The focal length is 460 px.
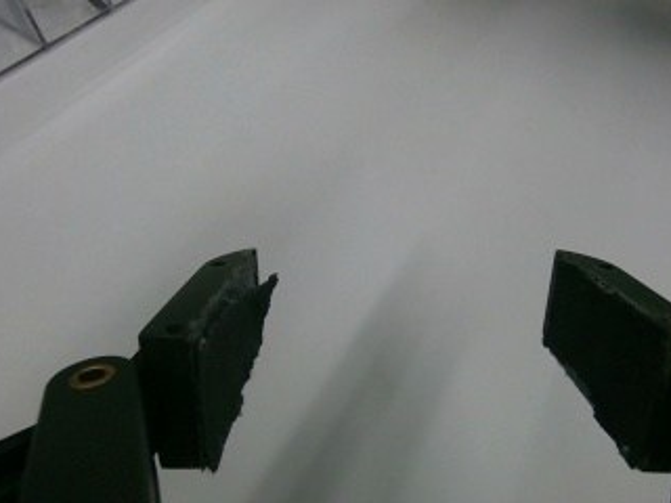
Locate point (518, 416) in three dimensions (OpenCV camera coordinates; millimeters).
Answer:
(68, 61, 165)

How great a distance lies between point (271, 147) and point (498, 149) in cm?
11.4

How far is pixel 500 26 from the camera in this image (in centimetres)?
28.0

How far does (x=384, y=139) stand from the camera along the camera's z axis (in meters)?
0.226

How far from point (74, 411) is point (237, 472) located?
0.335ft

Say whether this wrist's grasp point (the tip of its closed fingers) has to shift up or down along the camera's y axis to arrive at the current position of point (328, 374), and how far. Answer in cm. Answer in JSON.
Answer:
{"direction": "down", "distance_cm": 3.8}

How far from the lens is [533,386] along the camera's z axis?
6.71 inches

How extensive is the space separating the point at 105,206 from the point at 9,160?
4.9cm

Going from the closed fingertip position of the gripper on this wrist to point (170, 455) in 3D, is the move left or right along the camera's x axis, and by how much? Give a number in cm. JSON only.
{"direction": "left", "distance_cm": 4.3}

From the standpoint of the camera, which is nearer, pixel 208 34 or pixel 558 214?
pixel 558 214

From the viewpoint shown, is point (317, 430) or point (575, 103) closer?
point (317, 430)

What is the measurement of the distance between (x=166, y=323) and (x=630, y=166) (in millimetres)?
249

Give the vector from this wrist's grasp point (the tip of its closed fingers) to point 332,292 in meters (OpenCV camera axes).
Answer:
(-0.018, 0.009, 0.071)

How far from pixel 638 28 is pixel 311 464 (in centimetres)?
34.0

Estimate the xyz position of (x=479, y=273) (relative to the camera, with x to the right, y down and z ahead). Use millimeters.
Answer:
(62, 9, 193)

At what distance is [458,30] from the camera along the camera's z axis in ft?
0.898

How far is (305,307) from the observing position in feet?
0.590

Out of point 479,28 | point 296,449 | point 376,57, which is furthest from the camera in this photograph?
point 479,28

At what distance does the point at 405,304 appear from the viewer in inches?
7.21

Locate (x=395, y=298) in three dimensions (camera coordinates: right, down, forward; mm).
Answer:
(25, 19, 184)

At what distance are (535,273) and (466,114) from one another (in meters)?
0.096

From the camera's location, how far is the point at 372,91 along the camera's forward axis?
9.49 inches

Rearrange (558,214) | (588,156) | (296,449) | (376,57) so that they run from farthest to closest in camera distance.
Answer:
(376,57) > (588,156) > (558,214) > (296,449)

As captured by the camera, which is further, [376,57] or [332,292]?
[376,57]

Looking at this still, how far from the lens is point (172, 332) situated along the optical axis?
0.233 ft

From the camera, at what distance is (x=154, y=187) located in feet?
0.661

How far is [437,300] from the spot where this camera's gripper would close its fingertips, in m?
0.078
